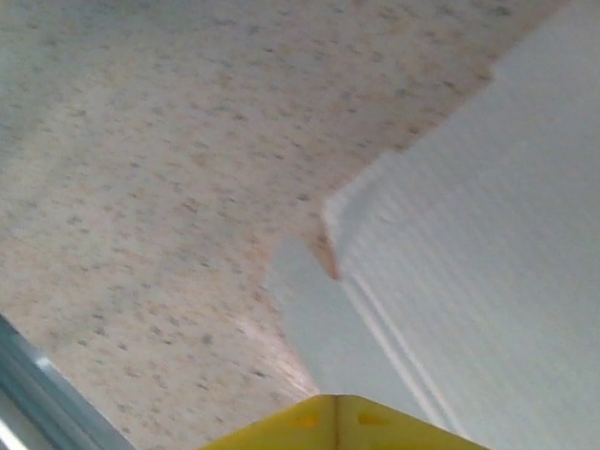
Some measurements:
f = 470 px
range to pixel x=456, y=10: 16.5 cm.
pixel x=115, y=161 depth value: 23.4 cm.
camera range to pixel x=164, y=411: 20.6 cm.
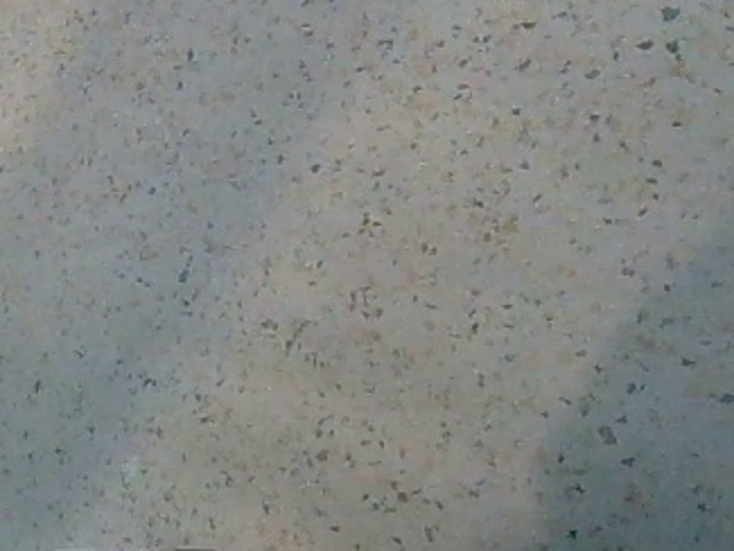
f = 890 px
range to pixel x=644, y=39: 23.2 cm.
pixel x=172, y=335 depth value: 30.3 cm.
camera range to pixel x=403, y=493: 24.4 cm.
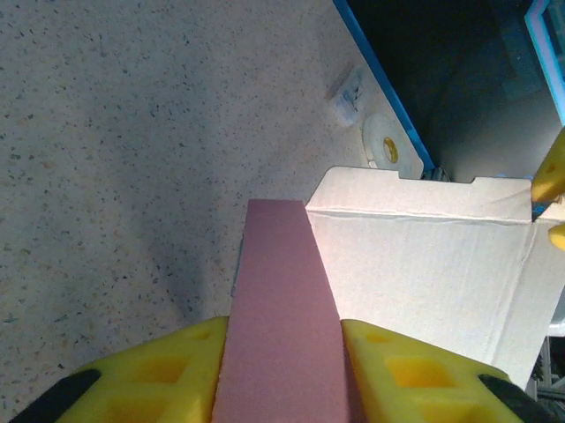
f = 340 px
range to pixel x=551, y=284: 19.6 cm.
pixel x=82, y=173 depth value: 22.4 cm.
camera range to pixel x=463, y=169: 66.1 cm.
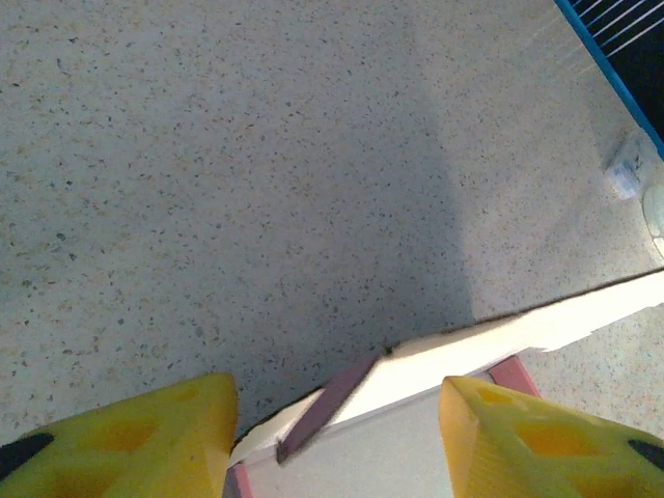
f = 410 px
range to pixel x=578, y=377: 35.1 cm.
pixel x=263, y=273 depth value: 24.6 cm.
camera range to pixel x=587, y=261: 41.0 cm.
